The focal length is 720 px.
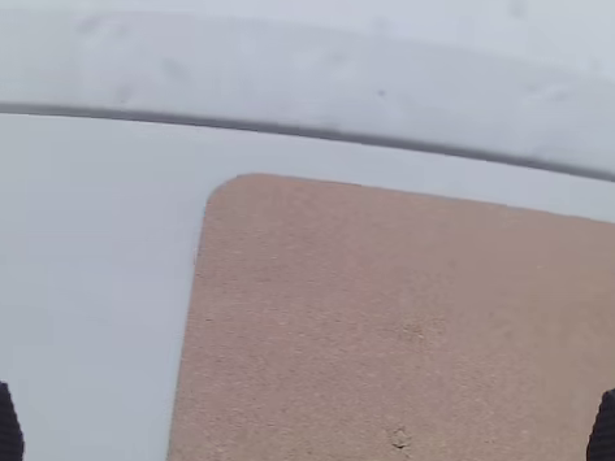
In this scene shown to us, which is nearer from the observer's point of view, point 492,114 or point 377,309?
point 377,309

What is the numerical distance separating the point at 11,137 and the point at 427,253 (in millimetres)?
311

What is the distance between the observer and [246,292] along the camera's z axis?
420 millimetres

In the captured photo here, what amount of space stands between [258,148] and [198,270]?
0.120 m

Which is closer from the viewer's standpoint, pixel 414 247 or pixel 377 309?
pixel 377 309

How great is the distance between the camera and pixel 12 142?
48.6 centimetres

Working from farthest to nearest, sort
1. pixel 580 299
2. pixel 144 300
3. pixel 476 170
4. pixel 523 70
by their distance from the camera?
pixel 523 70, pixel 476 170, pixel 580 299, pixel 144 300

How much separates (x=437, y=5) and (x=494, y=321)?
26.4 centimetres

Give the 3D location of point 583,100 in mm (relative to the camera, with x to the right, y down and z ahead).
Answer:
(251, -121, 602)

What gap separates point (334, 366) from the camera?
393 mm

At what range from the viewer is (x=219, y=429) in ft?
1.178

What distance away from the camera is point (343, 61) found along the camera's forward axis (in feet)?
1.927

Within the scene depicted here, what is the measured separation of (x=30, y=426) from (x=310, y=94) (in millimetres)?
379

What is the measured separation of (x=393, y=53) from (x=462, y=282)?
0.226 metres

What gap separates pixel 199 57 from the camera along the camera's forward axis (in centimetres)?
58.7

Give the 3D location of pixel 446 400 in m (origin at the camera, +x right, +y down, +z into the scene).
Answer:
(0.078, 0.095, 0.386)

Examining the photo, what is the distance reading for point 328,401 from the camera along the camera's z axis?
14.86 inches

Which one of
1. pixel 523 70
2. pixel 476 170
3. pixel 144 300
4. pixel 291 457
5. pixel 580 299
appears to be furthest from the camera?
pixel 523 70

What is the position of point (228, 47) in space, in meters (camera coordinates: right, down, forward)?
(-0.066, -0.153, 0.579)

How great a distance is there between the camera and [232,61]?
1.936 ft

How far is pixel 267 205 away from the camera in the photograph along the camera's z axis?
47.1 centimetres

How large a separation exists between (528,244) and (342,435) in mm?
201

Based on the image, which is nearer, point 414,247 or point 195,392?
point 195,392
